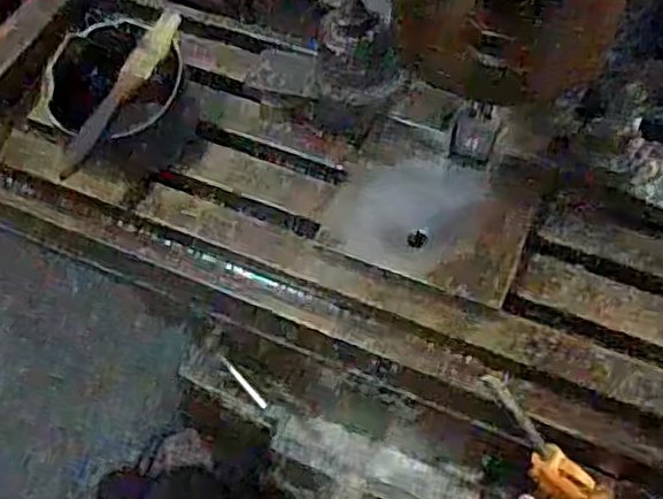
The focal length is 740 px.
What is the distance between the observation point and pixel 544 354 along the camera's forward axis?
0.469m

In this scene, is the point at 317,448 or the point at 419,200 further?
the point at 317,448

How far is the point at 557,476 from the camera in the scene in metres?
0.437

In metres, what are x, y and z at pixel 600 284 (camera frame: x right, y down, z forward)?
(0.175, 0.023, 0.489)

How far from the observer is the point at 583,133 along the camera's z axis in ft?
1.644

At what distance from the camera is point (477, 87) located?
0.506m

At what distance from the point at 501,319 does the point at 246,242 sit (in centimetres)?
18.2

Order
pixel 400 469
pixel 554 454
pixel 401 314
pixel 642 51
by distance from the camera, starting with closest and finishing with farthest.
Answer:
1. pixel 554 454
2. pixel 401 314
3. pixel 642 51
4. pixel 400 469

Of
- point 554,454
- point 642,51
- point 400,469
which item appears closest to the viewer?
point 554,454

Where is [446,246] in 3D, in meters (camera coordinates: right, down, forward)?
(0.075, -0.002, 0.488)

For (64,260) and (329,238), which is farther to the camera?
(64,260)

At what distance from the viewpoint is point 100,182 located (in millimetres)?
521

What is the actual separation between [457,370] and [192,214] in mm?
216

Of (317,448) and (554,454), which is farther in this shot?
(317,448)

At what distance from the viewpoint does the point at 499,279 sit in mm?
474

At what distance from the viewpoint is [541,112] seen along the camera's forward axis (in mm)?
499

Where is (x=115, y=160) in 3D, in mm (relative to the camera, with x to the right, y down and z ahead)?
(-155, -64, 527)

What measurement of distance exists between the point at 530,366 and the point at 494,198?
11.3 cm

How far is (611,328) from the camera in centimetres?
47.6

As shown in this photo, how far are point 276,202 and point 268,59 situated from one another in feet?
0.379

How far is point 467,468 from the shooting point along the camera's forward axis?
1.927 feet

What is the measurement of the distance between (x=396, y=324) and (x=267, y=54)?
231mm

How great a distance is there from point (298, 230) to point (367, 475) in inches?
8.72
